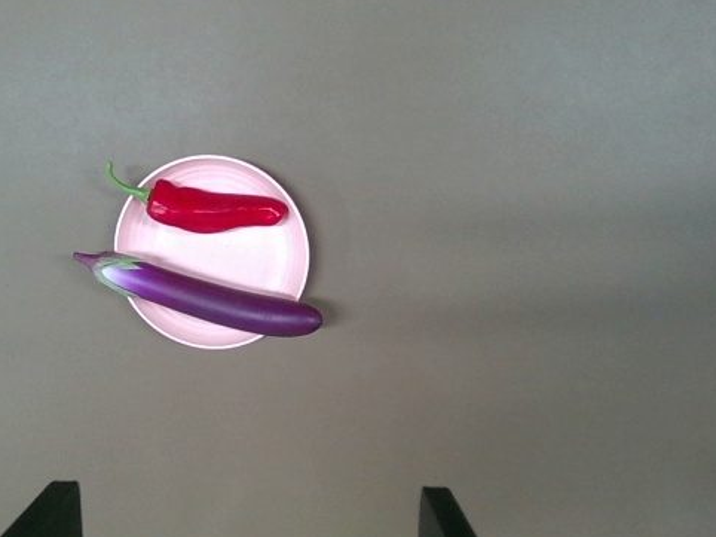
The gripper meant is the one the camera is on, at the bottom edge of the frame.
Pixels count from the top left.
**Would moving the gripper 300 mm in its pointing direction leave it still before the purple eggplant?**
yes

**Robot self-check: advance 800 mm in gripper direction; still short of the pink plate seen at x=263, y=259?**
no

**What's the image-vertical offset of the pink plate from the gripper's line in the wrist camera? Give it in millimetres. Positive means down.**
-68

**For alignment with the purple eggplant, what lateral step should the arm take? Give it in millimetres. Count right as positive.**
-47

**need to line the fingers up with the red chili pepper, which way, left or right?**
left

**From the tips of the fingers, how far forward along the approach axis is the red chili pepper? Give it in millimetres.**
401

